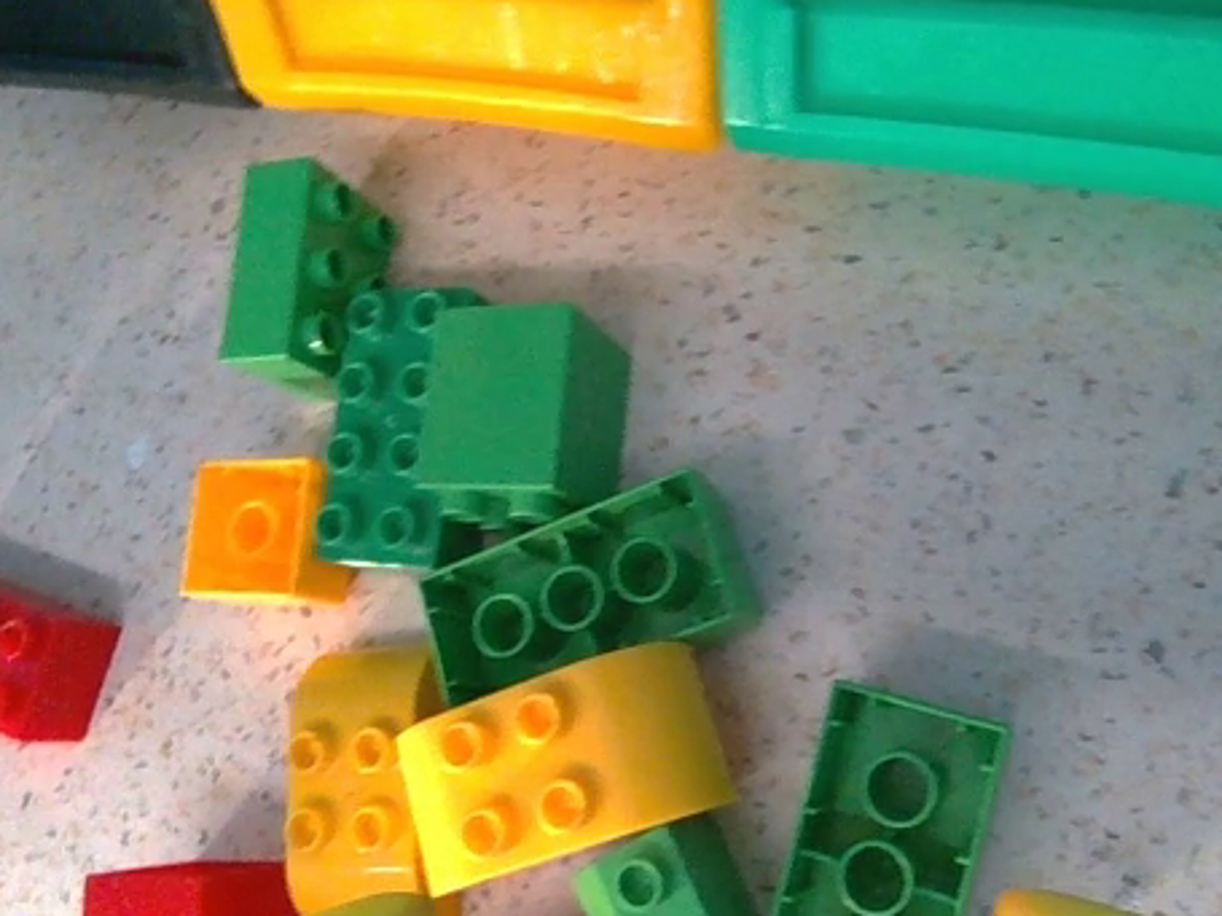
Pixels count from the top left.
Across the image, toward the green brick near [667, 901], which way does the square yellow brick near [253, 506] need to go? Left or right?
Right.

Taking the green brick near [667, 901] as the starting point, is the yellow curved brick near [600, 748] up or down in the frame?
Up.

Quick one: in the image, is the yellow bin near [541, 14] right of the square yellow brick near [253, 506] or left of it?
Right.

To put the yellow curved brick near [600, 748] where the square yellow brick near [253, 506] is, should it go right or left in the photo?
Left.

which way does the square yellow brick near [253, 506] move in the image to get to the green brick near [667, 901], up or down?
Down.

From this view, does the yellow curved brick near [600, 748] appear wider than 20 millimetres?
Yes.

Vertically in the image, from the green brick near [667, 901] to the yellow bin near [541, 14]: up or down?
Up.

